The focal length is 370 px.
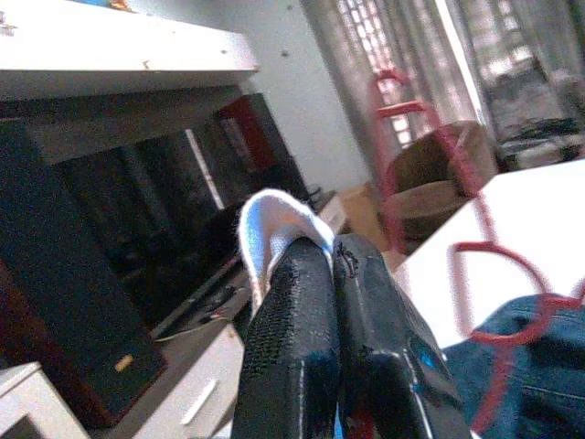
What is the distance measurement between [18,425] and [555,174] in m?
1.378

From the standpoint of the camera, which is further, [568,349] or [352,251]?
[568,349]

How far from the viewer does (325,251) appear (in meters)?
0.087

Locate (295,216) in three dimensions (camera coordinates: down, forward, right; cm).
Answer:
(-0.1, 9.3, 0.0)

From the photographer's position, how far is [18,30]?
1.180m

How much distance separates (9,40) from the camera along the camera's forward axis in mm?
1138

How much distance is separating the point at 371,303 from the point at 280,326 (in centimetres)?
1.7

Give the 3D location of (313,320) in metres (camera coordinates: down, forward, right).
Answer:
(0.017, 0.061, 0.003)

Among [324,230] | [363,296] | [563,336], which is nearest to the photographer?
[363,296]

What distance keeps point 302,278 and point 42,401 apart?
103.3 centimetres

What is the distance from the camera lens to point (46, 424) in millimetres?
826

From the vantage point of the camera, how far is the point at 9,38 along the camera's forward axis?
1.141 metres

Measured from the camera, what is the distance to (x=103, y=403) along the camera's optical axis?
0.954m

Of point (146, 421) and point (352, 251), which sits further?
point (146, 421)

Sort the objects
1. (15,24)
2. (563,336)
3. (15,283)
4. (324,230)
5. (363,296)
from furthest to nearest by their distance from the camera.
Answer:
(15,24) > (15,283) > (563,336) > (324,230) > (363,296)

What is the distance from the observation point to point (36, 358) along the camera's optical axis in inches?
37.73

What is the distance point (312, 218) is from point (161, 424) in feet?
3.751

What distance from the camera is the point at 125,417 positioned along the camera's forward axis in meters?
0.987

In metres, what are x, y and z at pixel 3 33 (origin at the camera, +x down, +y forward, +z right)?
(-0.570, 1.134, -0.897)

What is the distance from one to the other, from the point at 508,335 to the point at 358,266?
1.101 ft

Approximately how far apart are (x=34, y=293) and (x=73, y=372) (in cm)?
22.3

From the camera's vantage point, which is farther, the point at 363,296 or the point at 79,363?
the point at 79,363

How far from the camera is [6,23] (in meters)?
1.156
